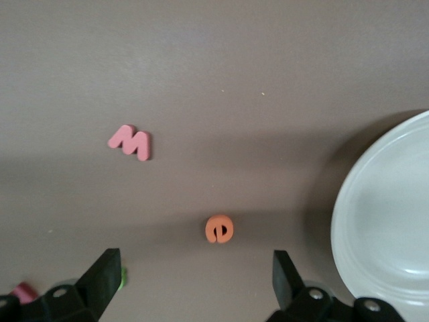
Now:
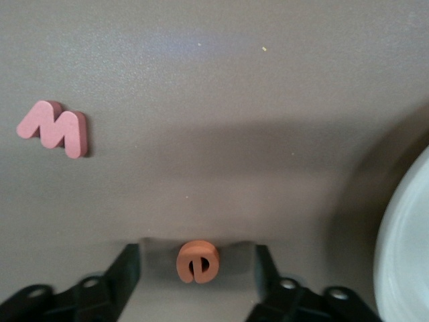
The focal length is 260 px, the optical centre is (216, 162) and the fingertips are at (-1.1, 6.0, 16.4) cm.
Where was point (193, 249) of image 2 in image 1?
[216, 220]
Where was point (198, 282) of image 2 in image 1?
[219, 241]
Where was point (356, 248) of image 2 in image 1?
[324, 222]
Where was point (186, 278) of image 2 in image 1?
[212, 239]
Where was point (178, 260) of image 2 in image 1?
[206, 227]
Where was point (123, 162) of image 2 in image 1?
[172, 163]
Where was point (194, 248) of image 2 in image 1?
[217, 219]
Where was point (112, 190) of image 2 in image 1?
[165, 181]
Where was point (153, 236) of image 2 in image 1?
[190, 212]
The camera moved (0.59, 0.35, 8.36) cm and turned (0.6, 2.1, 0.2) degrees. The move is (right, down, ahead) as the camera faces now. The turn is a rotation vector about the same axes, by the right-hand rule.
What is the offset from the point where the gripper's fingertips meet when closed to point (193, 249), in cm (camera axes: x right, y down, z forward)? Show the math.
Match in image 1: (216, 220)
Lens distortion: small
Without the rotation = (216, 220) rotated by (-0.6, -2.1, -0.2) degrees = (207, 223)
Shift in y = 223 - 249 = -26 px
Pixels from centre = 223 - 162 = 61 px
Depth = (focal length * move down - pixels from centre * move ahead) / shift = (260 * 0.35 - 61 * 8.36) / (-26) = (91 - 509.96) / (-26) = -418.96 / (-26) = 16.1 cm
Right of the camera = (x - centre x) * depth / focal length = (193 - 216) * 16.1 / 260 = -1.4 cm
Down from the camera = (y - centre y) * depth / focal length = (249 - 162) * 16.1 / 260 = 5.4 cm
From the fingertips = (right, down, depth) - fingertips = (-1.4, 5.4, 16.1) - (-1.1, 6.0, 16.4) = (-0.3, -0.6, -0.3) cm
If I closed now, would that point be between the fingertips? yes
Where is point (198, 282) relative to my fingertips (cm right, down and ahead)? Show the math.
Match in image 1: (219, 241)
Lens distortion: small
Without the rotation = (219, 241) rotated by (-0.6, -2.1, -0.2) degrees = (210, 244)
Shift in y = 244 - 282 = -38 px
Pixels from centre = 244 - 162 = 82 px
Depth = (focal length * move down - pixels from centre * move ahead) / shift = (260 * 0.35 - 82 * 8.36) / (-38) = (91 - 685.52) / (-38) = -594.52 / (-38) = 15.6 cm
Right of the camera = (x - centre x) * depth / focal length = (198 - 216) * 15.6 / 260 = -1.1 cm
Down from the camera = (y - centre y) * depth / focal length = (282 - 162) * 15.6 / 260 = 7.2 cm
From the fingertips = (right, down, depth) - fingertips = (-1.1, 7.2, 15.6) - (-1.1, 6.0, 16.4) = (0.0, 1.2, -0.8) cm
If I closed now, would that point be between the fingertips? maybe
